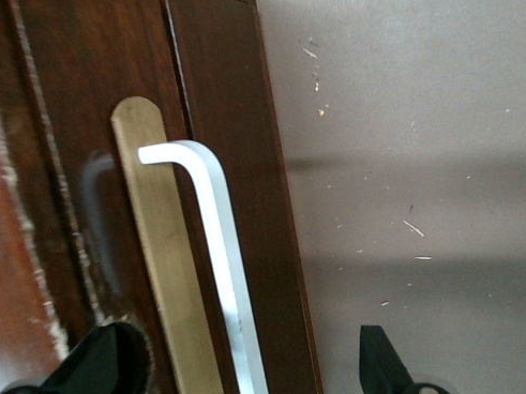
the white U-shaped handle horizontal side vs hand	left
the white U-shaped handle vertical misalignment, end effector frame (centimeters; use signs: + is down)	-7.3
